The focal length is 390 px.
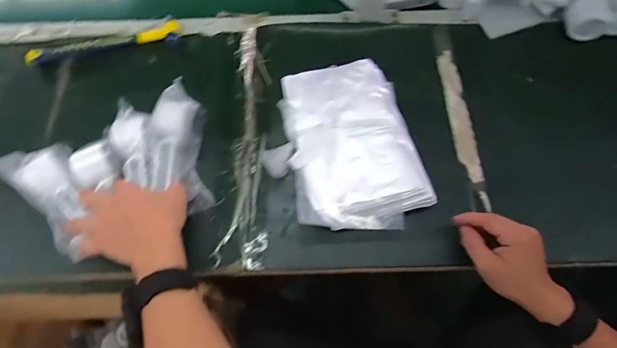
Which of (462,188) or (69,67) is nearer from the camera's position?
(462,188)

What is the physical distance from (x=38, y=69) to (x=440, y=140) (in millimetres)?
643

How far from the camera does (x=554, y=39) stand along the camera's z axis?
2.131ft

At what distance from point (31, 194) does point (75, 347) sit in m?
0.583

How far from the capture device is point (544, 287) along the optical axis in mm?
423

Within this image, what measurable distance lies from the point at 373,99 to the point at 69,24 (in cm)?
54.0

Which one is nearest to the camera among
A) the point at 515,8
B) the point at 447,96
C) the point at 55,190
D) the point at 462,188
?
the point at 55,190

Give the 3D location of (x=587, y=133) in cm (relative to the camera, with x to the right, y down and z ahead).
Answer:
(50.7, -7.3, 70.4)

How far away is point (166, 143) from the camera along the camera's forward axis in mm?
511

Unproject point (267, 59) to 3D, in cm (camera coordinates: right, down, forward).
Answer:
(-6.5, -18.2, 61.6)

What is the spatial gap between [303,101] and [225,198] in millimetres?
170

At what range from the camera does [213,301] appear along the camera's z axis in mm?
602

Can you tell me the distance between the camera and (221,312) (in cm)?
60.6

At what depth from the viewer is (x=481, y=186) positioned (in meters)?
0.535

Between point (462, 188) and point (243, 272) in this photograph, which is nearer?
point (243, 272)

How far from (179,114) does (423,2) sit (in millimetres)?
451

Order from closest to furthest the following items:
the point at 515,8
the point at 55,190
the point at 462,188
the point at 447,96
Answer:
1. the point at 55,190
2. the point at 462,188
3. the point at 447,96
4. the point at 515,8

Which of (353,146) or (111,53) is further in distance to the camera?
(111,53)

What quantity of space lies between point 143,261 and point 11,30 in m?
0.569

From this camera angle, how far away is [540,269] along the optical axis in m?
0.429

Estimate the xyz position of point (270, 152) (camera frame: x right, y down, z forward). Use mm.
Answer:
(-53, -30, 537)

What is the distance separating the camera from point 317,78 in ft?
1.840

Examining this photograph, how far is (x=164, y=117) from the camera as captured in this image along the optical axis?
51.5cm
